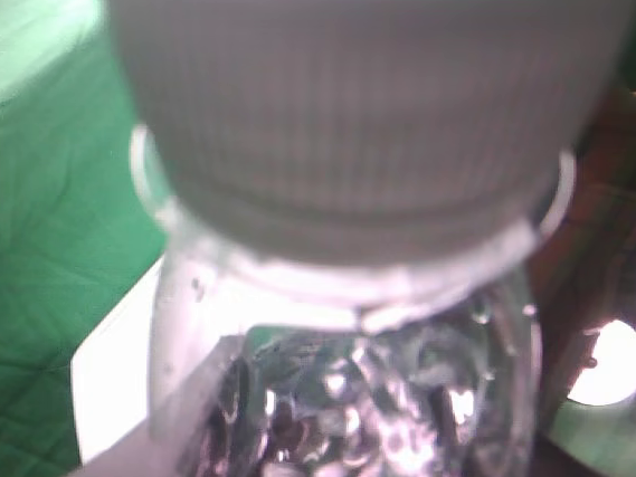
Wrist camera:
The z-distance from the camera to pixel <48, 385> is 40.3 cm.
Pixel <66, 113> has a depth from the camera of 39.5 cm.
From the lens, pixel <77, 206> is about 40.5 cm away.
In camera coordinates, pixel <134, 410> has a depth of 29.7 cm.
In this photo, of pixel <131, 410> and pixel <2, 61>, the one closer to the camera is pixel <131, 410>.
